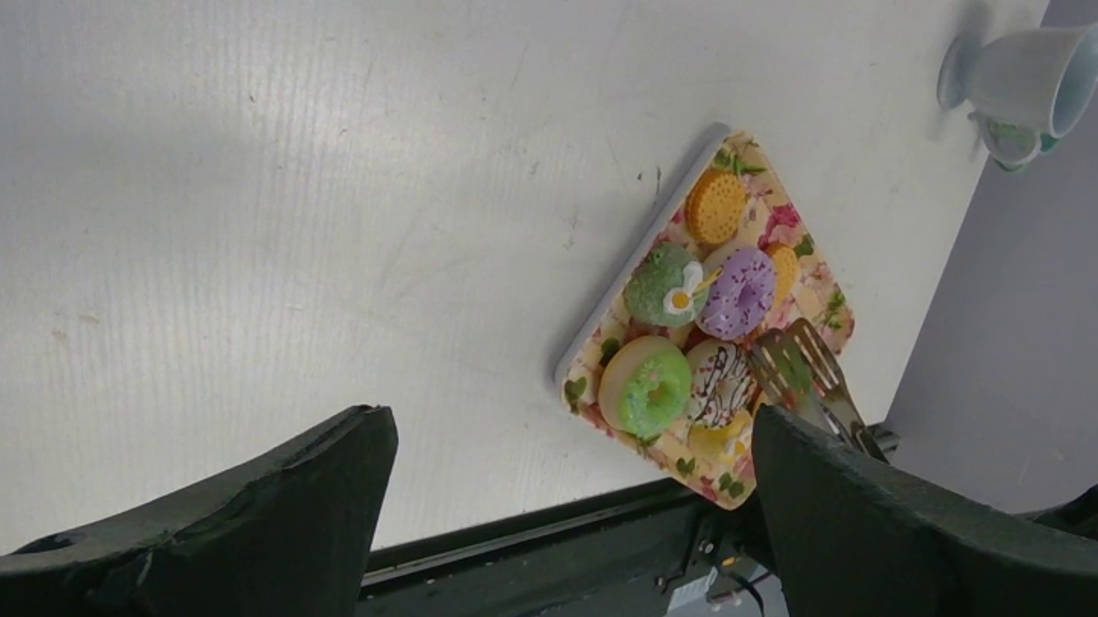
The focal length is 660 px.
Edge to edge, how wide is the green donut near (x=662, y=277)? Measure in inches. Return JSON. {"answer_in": 1.9}
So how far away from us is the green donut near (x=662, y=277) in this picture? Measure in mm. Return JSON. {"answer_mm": 409}
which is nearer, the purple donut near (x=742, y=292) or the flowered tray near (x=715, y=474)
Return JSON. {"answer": "purple donut"}
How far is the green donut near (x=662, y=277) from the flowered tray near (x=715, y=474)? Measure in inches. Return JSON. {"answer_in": 9.7}
